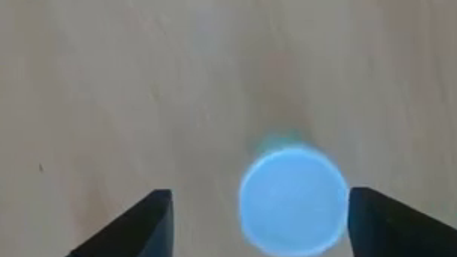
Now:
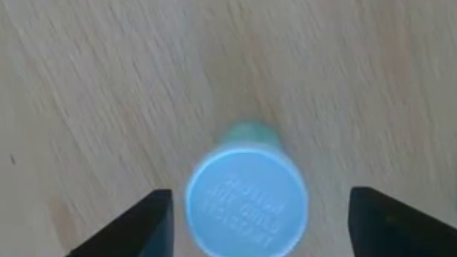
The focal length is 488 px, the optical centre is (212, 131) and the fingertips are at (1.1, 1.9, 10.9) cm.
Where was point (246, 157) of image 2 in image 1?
[293, 156]
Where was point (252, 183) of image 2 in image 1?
[298, 179]
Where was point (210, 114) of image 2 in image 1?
[247, 118]
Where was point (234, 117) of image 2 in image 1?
[270, 122]
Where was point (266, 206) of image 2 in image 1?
[309, 201]
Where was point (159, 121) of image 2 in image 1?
[199, 125]
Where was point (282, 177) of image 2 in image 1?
[328, 179]
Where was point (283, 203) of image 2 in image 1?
[325, 198]
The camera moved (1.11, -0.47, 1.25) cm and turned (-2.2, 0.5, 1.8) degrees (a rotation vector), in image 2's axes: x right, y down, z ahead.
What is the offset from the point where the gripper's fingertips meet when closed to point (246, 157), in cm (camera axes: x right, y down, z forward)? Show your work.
Match in image 1: (293, 156)
Lens distortion: small
With the camera's turn undone = (293, 156) rotated by (2.2, -0.5, -1.8) degrees = (289, 135)
Parallax in x = 289 - 246 = 43 px
Pixels from centre = 289 - 212 = 77 px
Depth = (focal length * move right - pixels from centre * move ahead) / parallax = (488 * 1.11 - 77 * 1.25) / 43 = (541.68 - 96.25) / 43 = 445.43 / 43 = 10.4 cm
Right of the camera = (x - centre x) * depth / focal length = (246 - 212) * 10.4 / 488 = 0.7 cm
Down from the camera = (y - centre y) * depth / focal length = (157 - 131) * 10.4 / 488 = 0.6 cm
From the fingertips = (right, down, depth) - fingertips = (0.7, 0.6, 10.4) - (1.1, 1.9, 10.9) = (-0.4, -1.3, -0.5) cm
Between the fingers? maybe
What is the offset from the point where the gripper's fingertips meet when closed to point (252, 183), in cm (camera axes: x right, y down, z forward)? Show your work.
Match in image 1: (298, 179)
Lens distortion: small
With the camera's turn undone = (298, 179) rotated by (2.2, -0.5, -1.8) degrees = (295, 157)
Parallax in x = 295 - 252 = 43 px
Pixels from centre = 295 - 212 = 83 px
Depth = (focal length * move right - pixels from centre * move ahead) / parallax = (488 * 1.11 - 83 * 1.25) / 43 = (541.68 - 103.75) / 43 = 437.93 / 43 = 10.2 cm
Right of the camera = (x - centre x) * depth / focal length = (252 - 212) * 10.2 / 488 = 0.8 cm
Down from the camera = (y - centre y) * depth / focal length = (183 - 131) * 10.2 / 488 = 1.1 cm
From the fingertips = (right, down, depth) - fingertips = (0.8, 1.1, 10.2) - (1.1, 1.9, 10.9) = (-0.3, -0.8, -0.7) cm
Between the fingers? yes
